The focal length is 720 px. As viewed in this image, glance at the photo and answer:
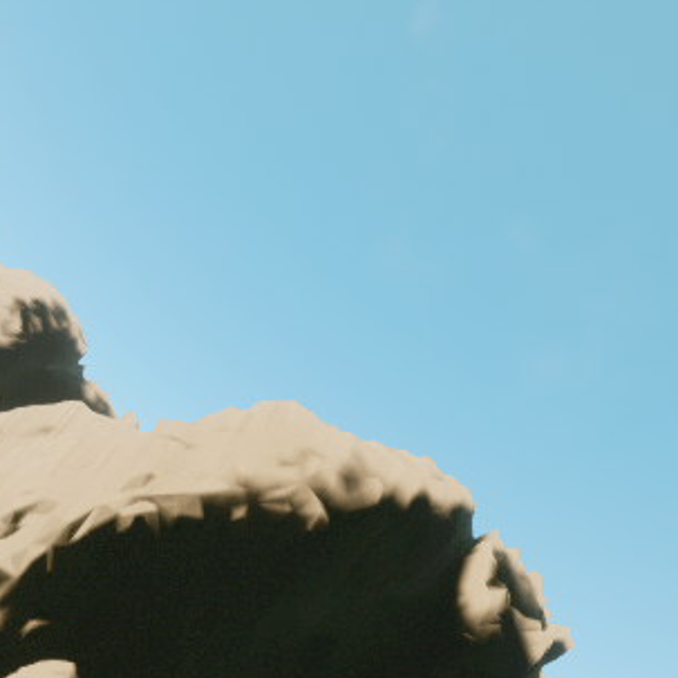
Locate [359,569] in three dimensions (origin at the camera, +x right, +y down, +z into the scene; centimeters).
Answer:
(41, 724, 2318)

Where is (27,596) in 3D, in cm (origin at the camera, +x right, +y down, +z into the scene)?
(-813, 673, 1778)

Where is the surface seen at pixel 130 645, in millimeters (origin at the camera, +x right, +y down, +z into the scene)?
(-5357, 7779, 17799)

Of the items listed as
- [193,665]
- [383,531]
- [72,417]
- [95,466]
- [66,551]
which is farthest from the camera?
[72,417]

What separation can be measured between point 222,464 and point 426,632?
757 centimetres

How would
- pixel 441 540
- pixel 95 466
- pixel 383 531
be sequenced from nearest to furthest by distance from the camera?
pixel 95 466 < pixel 383 531 < pixel 441 540

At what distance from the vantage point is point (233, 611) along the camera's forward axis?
1984 centimetres

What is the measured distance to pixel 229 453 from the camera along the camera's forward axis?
21.7 metres

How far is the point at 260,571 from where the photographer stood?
20515 mm

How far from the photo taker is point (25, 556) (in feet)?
59.4

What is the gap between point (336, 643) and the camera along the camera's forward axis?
74.7ft

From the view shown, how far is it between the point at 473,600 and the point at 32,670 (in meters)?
12.9

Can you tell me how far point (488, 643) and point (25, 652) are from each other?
1329cm

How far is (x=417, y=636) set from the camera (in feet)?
71.8

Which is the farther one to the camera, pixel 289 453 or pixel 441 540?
pixel 441 540

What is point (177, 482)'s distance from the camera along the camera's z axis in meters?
20.1

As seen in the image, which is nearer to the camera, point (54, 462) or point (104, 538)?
point (104, 538)

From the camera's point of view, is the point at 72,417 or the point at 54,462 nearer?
the point at 54,462

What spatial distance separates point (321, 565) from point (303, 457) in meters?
3.14

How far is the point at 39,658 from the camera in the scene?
17135mm

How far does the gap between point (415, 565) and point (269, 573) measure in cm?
576

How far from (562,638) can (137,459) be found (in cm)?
2190

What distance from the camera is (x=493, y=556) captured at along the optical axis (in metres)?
24.9
